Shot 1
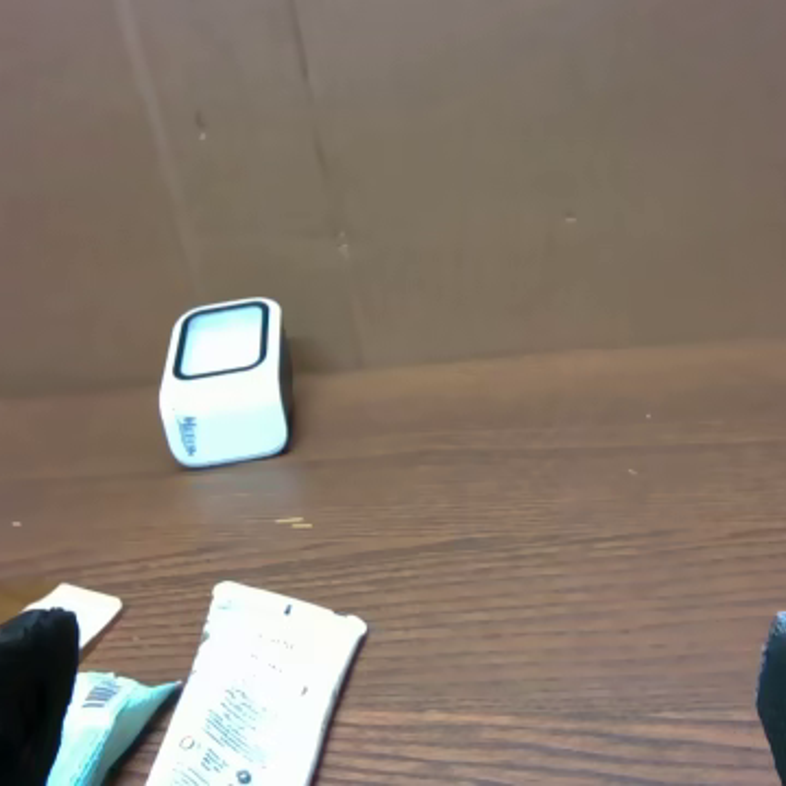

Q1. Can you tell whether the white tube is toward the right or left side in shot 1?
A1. left

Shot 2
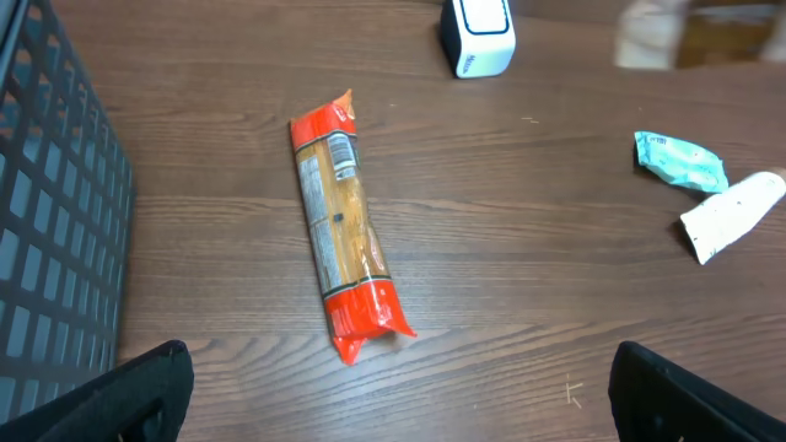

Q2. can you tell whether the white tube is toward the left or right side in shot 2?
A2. right

